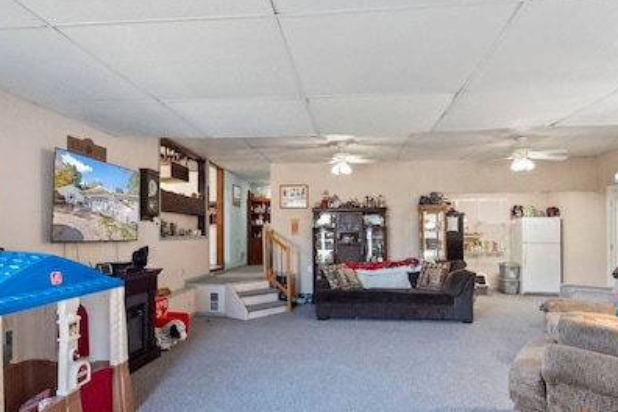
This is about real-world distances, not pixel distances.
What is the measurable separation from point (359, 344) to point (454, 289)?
182 centimetres

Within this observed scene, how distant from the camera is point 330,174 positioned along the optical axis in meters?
7.78

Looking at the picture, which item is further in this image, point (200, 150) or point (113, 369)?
point (200, 150)

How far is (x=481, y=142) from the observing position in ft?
19.7

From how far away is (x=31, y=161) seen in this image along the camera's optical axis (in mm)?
3278

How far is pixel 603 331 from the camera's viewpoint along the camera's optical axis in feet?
8.63

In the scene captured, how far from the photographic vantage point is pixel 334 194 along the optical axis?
7813mm

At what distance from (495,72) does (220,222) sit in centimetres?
643

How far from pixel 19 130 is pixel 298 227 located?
16.7 feet

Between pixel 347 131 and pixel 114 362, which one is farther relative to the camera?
pixel 347 131

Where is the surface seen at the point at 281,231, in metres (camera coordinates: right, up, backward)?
(-0.50, -0.49, -7.82)

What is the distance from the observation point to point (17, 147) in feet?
10.3

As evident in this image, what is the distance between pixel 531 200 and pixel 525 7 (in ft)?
24.1

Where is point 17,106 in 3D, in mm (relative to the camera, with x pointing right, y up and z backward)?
(-2133, 720, -3169)

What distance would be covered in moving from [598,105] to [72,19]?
12.5 feet

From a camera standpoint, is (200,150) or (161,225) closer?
(161,225)

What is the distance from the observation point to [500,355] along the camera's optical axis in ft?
13.8

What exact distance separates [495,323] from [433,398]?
302 cm

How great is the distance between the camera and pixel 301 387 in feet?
10.8

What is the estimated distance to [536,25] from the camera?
85.7 inches

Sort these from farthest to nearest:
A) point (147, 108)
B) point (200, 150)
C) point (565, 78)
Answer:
point (200, 150) > point (147, 108) > point (565, 78)

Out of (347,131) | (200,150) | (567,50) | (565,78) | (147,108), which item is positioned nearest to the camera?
(567,50)

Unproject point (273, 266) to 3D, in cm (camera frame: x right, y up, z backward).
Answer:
(-65, -113, -794)
